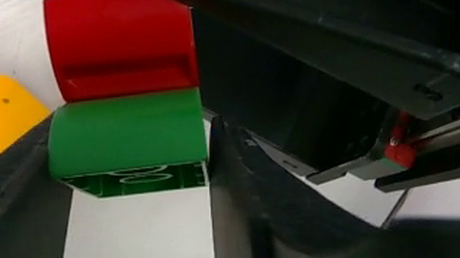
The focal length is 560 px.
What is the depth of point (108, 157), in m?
0.110
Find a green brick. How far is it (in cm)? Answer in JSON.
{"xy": [134, 144], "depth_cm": 10.9}
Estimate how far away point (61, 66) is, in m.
0.116
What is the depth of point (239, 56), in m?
0.179
